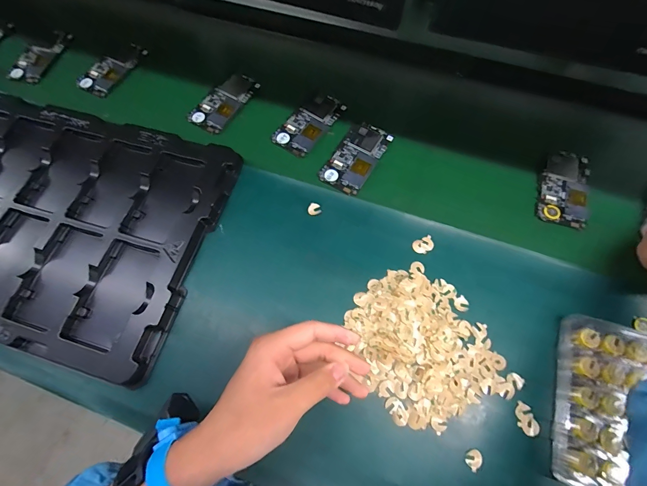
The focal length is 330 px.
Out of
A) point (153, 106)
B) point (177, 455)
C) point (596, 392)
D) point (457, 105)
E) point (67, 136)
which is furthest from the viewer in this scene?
point (457, 105)

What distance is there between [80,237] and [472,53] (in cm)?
78.3

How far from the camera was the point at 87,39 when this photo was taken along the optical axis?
60.1cm

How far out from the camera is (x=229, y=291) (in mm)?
425

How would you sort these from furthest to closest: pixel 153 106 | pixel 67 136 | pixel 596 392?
1. pixel 153 106
2. pixel 67 136
3. pixel 596 392

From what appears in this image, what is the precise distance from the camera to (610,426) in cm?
33.8

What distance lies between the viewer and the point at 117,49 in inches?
23.77

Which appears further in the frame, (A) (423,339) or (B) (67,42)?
(B) (67,42)

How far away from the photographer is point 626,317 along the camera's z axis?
0.406 m

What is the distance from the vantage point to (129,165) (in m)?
0.486

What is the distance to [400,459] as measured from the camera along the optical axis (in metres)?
0.357

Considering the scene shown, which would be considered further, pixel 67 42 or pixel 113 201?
pixel 67 42

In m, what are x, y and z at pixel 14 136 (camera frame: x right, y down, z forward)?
(-0.477, -0.164, 0.514)

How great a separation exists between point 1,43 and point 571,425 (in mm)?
1035

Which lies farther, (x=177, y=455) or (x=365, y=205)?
(x=365, y=205)

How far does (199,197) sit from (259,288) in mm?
154

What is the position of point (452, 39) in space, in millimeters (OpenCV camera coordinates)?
(265, -416, 683)

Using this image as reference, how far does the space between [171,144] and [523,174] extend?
525 mm

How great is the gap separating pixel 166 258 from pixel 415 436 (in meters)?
0.361

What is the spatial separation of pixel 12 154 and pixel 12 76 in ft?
0.608

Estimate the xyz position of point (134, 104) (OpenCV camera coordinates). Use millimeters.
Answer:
(-336, -245, 591)

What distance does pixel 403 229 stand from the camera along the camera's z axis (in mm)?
446

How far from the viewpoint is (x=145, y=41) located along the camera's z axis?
621 millimetres
